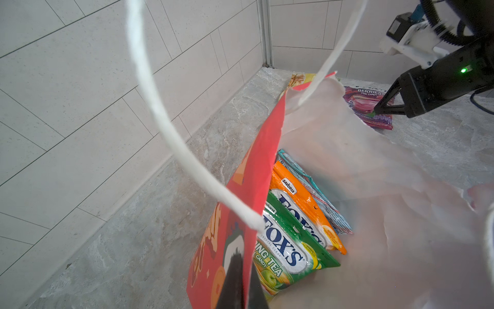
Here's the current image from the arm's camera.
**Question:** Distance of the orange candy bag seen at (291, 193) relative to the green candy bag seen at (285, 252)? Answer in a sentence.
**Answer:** The direct distance between the green candy bag seen at (285, 252) and the orange candy bag seen at (291, 193) works out to 7.8 cm.

